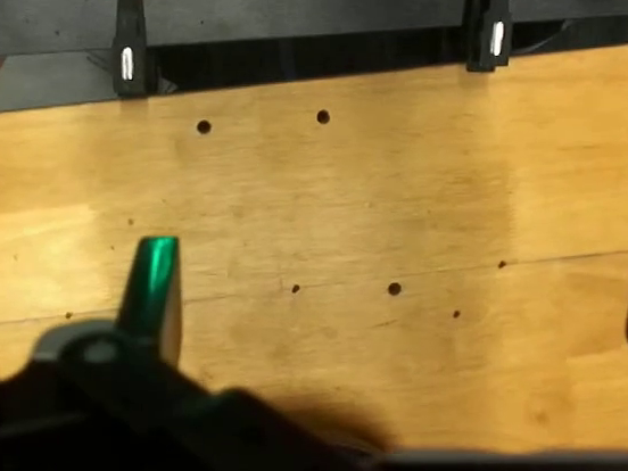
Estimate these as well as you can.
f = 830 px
Is it the case that point 320,305 lies farther from the camera than point 26,401?
A: No
B: Yes
Answer: B
Estimate the distance between the camera and point 447,174.
A: 350 millimeters
B: 586 millimeters
Answer: B
distance point 594,99 and point 457,159
A: 102 millimeters
B: 205 millimeters
Answer: A
Quick one: depth of point 129,118?
A: 958 millimeters
B: 560 millimeters
C: 192 millimeters
D: 328 millimeters
Answer: B
What depth does the camera see point 457,159 at?
A: 586 millimeters
B: 1286 millimeters
Answer: A
What's the depth to point 594,99?
A: 588 millimeters
B: 1114 millimeters
C: 311 millimeters
D: 164 millimeters
Answer: A
